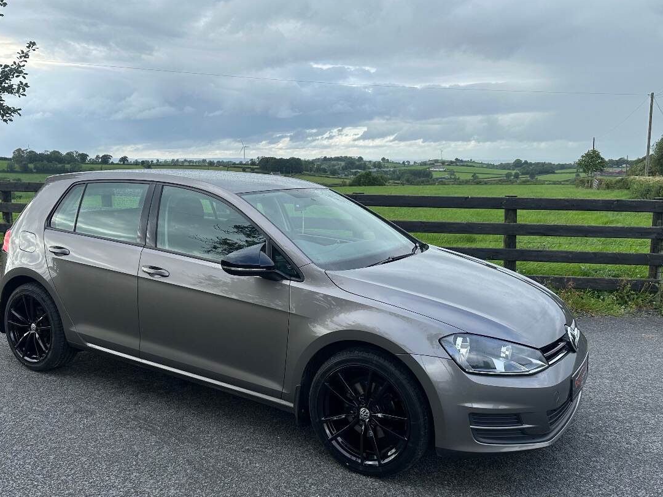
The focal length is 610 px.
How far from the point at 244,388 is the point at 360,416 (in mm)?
811

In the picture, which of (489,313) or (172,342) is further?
(172,342)

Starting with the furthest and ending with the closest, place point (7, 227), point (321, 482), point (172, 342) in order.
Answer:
1. point (7, 227)
2. point (172, 342)
3. point (321, 482)

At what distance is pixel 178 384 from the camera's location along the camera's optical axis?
4.67m

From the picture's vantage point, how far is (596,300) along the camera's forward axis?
24.3 ft

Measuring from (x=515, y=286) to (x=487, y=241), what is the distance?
19.0 metres

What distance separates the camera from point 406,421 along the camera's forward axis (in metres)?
3.18

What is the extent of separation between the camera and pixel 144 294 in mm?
4062

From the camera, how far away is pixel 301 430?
154 inches

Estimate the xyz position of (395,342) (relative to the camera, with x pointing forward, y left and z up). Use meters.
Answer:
(3.14, -0.33, -0.48)

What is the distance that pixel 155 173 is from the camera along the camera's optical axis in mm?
4447

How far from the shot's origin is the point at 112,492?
122 inches

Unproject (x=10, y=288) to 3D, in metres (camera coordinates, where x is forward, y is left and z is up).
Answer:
(4.94, 2.65, -0.33)

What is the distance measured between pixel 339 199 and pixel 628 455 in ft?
8.75

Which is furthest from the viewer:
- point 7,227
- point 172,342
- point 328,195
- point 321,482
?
point 7,227

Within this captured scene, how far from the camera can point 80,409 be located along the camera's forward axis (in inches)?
164

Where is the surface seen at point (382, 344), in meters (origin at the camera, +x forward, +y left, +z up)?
(3.18, -0.26, -0.50)

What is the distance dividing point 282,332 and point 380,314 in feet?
2.08

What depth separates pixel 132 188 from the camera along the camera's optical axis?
4.41m

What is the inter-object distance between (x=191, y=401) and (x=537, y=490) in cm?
235

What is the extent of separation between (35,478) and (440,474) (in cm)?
220

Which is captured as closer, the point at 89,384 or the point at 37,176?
the point at 89,384

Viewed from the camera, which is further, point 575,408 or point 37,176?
point 37,176
